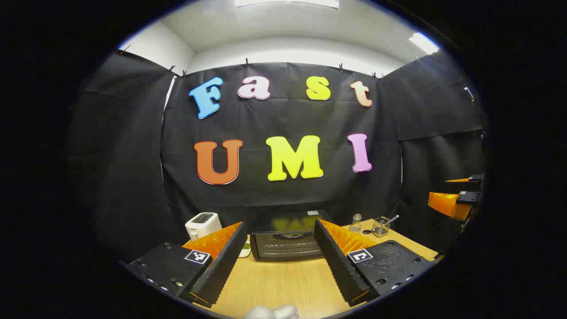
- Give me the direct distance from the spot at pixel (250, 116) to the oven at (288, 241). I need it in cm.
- Roughly 81.0 centimetres in a straight line.
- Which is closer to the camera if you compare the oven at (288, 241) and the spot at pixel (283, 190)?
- The closer one is the oven at (288, 241).
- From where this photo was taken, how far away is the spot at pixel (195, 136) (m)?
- Roughly 0.768 metres.
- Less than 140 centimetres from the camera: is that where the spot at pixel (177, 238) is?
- Yep.
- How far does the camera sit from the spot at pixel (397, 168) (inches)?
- I'd estimate 33.6 inches.
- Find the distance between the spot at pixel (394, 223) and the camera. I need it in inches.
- 32.4 inches or so.
